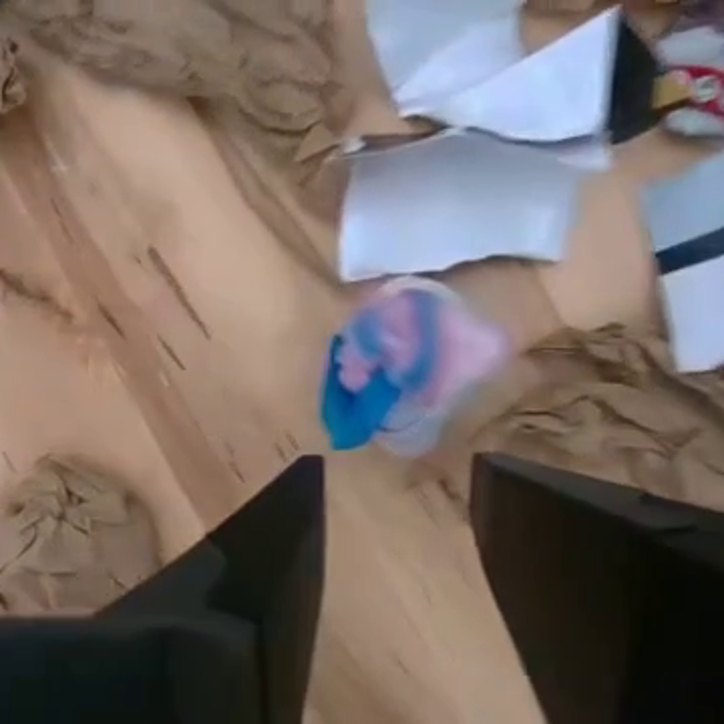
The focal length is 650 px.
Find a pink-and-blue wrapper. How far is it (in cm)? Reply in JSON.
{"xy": [399, 367], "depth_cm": 17.4}
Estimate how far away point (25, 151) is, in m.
0.215
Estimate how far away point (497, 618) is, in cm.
20.9
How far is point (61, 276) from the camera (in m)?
0.214
